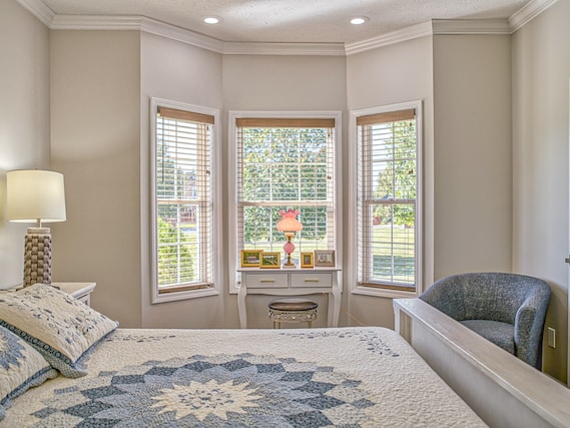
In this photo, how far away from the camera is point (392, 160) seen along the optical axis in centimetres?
397

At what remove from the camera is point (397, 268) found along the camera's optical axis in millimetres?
3958

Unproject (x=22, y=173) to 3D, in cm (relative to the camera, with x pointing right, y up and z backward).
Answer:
(-157, 24, -276)

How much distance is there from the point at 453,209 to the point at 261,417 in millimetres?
2833

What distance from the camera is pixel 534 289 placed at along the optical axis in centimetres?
306

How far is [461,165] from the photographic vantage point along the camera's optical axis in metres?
3.68

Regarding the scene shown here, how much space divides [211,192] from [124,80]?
3.76 ft

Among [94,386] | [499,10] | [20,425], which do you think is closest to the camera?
[20,425]

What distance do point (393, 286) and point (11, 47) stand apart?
132 inches

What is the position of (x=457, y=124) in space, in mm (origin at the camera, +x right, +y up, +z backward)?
(1386, 717, -3689)

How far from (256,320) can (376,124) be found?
205 centimetres

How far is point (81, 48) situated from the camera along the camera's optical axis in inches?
141

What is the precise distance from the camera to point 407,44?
3861 mm

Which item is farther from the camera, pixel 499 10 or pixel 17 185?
pixel 499 10

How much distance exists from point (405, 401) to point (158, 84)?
315 cm

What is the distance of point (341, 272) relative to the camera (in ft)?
13.4

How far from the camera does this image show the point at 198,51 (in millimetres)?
3990

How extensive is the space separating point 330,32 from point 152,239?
7.43ft

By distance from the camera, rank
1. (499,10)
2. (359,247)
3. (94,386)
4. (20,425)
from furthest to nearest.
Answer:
(359,247) → (499,10) → (94,386) → (20,425)

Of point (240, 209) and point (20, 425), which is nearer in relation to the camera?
point (20, 425)

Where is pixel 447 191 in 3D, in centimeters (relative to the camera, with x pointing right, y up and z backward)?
(130, 18, -368)

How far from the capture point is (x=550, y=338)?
124 inches
